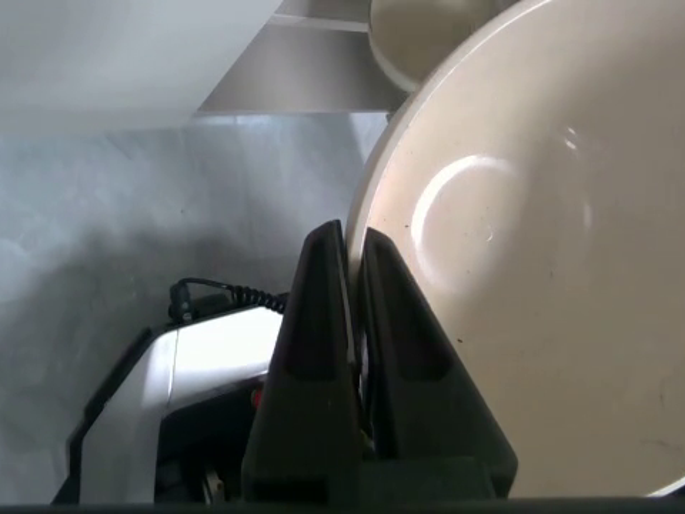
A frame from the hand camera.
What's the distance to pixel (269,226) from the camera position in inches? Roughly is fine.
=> 34
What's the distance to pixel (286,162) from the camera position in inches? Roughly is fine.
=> 35
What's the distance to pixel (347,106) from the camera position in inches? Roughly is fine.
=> 33
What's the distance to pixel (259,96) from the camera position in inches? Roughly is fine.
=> 29
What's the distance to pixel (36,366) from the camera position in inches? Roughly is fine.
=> 26
